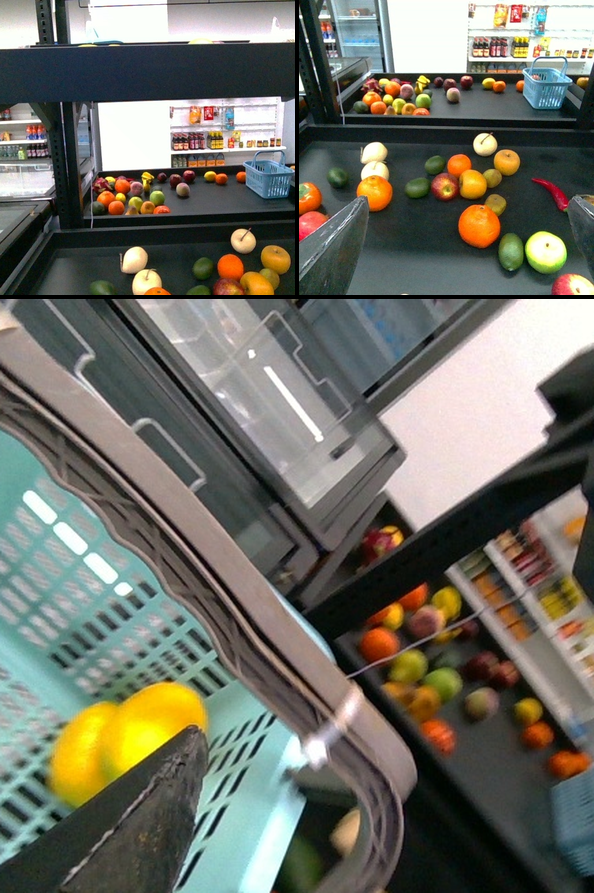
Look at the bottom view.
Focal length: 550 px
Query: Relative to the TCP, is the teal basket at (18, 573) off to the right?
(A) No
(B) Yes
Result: (A)
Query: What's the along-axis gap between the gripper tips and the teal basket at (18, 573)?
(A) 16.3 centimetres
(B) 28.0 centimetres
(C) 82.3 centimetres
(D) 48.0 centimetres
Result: (B)
